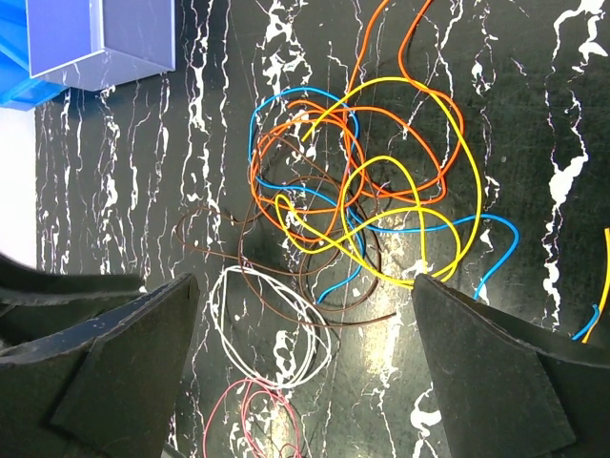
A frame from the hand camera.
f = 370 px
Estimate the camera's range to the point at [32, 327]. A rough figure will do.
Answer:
24 centimeters
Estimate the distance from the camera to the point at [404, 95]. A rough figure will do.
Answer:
26 centimeters
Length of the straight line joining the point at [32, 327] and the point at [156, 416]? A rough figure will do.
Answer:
19 centimeters
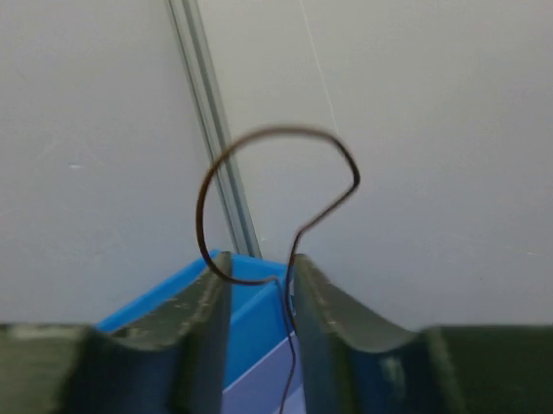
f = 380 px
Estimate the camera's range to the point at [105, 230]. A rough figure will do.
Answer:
50 centimeters
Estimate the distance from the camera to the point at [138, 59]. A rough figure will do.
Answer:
48 centimeters
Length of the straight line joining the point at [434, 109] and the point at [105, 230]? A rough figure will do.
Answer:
41 centimeters
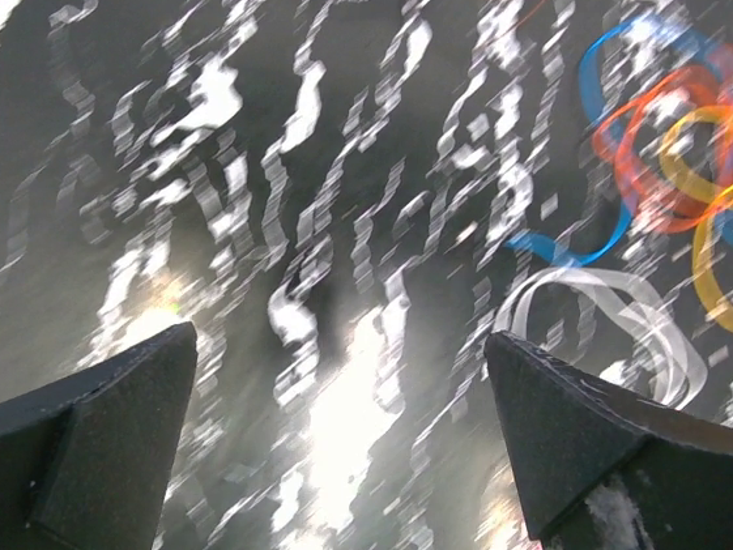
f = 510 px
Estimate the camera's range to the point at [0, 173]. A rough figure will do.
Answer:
27 centimeters
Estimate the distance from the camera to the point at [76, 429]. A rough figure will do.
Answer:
8 centimeters
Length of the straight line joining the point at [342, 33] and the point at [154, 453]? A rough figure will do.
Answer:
28 centimeters
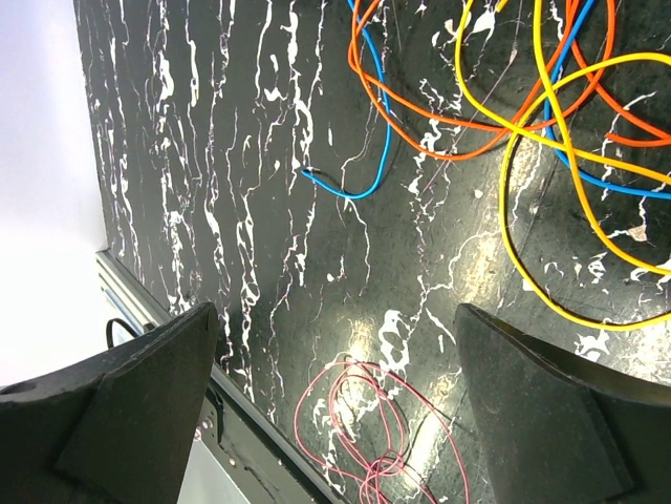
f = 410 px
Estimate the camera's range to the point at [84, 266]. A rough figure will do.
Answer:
70 centimeters
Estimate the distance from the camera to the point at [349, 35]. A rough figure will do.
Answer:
23 centimeters
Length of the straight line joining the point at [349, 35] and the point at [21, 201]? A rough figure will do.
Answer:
60 centimeters
